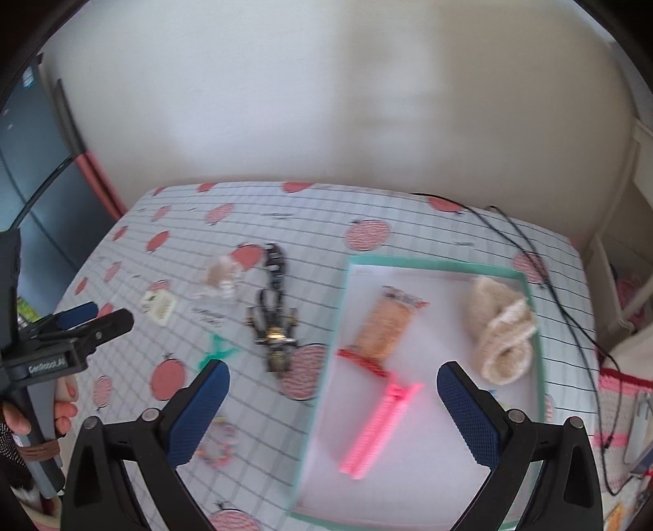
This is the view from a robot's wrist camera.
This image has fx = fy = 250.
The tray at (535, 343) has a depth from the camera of 20.3 cm.
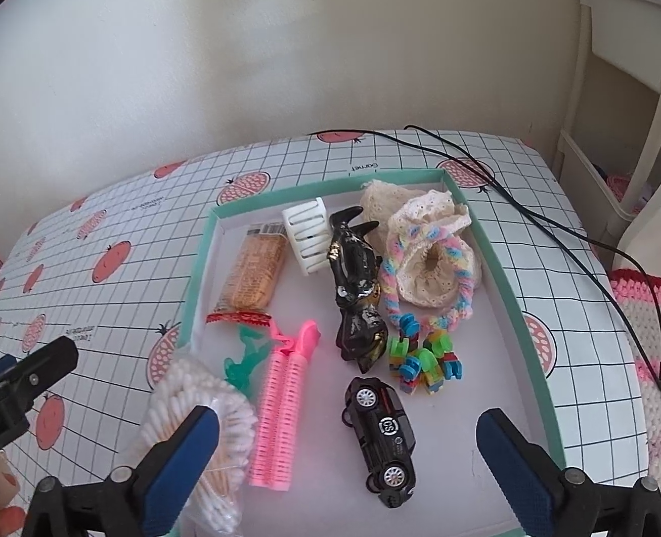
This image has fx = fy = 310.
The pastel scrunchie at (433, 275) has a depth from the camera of 21.5 cm.
